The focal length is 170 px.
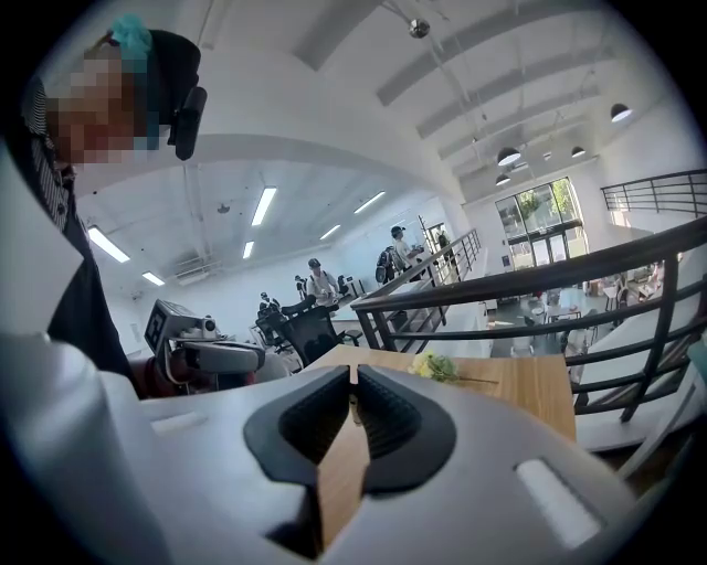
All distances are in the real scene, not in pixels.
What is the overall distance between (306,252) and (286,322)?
16.734 feet

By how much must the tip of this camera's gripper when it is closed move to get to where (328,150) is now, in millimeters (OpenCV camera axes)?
(-177, -1071, 974)

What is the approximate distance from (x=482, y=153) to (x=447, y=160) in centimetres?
131.7

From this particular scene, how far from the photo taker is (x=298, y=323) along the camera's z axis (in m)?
1.588

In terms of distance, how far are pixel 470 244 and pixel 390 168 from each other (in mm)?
4208

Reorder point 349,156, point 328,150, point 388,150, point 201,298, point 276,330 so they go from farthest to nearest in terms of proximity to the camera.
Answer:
point 201,298 > point 276,330 > point 388,150 > point 349,156 > point 328,150

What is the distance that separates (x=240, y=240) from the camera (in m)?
4.648

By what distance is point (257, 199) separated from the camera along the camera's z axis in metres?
3.250

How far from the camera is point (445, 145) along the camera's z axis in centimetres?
345.8

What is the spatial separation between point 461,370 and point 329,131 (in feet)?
5.693

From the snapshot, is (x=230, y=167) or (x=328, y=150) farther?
(x=230, y=167)

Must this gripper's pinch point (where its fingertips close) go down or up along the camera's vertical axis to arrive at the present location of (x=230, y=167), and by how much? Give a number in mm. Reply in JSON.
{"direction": "up", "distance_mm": 1934}

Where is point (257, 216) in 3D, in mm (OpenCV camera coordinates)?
(-1732, -1202, 2697)

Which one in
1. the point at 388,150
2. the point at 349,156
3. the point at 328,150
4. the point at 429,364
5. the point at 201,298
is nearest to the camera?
the point at 429,364

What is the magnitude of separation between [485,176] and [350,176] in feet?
17.587

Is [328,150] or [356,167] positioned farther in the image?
[356,167]

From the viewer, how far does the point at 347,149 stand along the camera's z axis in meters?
1.161

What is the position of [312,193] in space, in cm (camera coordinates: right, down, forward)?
(-107.5, -236.4, 406.0)

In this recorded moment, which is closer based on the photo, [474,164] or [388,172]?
[388,172]

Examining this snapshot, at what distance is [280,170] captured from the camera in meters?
2.740

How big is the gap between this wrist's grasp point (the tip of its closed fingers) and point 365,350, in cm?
91.6

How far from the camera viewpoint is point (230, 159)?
0.751 metres

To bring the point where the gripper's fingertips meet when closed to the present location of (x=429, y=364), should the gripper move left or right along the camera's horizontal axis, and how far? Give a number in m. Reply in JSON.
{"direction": "right", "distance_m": 0.272}

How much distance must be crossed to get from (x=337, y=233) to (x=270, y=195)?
3.953 meters

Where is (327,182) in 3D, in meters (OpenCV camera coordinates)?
(-0.630, -2.526, 3.817)

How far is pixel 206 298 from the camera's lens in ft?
13.637

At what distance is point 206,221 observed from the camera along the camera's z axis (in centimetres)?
286.8
